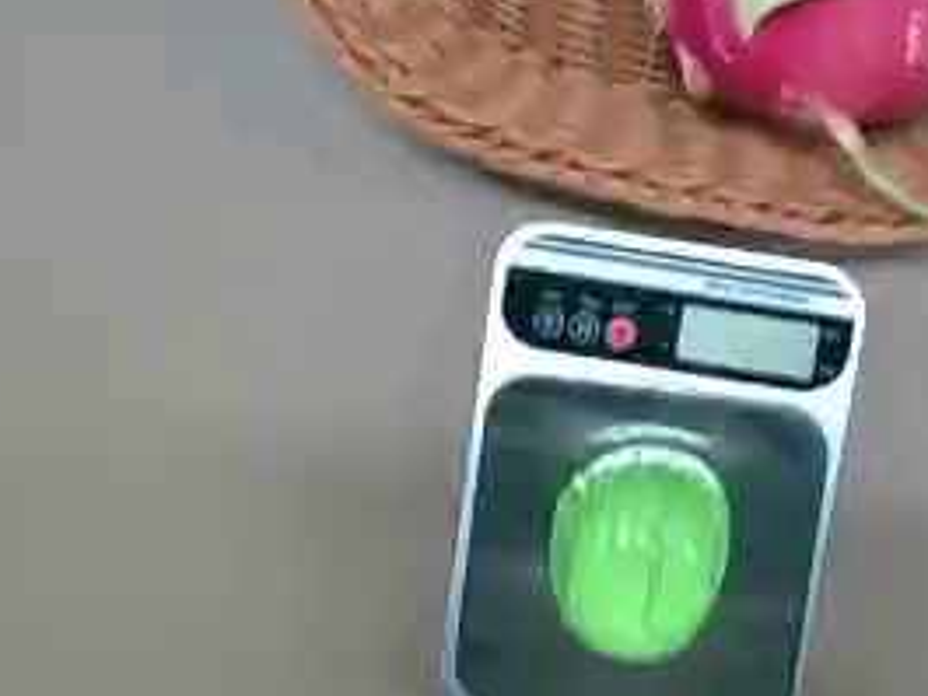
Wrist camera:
Tell me the width of the apple in the real world. Report lengths in millimeters.
Answer:
64
When you look at this picture and think about how far things are from the camera, which would you say is nearer, the scale or the apple?
Answer:
apple
